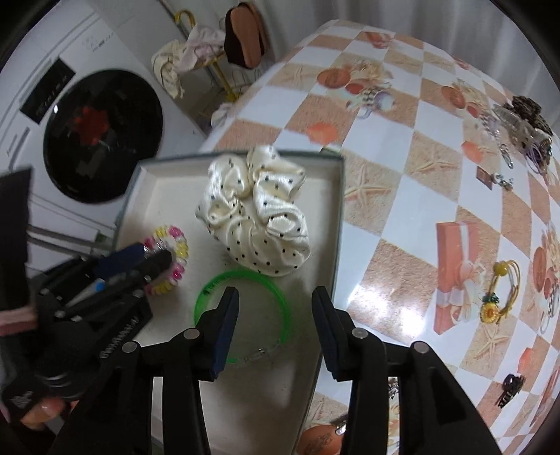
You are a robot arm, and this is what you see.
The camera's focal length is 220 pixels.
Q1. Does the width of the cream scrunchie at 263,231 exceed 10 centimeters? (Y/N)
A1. N

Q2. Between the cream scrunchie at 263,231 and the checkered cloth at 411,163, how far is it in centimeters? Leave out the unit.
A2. 15.2

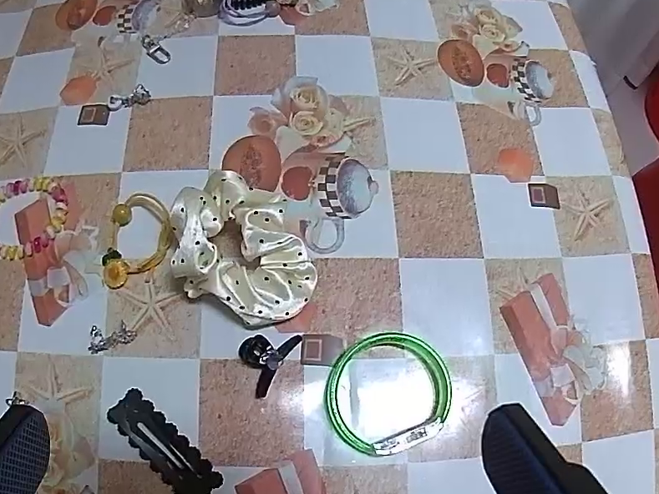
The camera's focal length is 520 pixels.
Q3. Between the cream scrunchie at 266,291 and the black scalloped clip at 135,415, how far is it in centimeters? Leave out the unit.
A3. 11.2

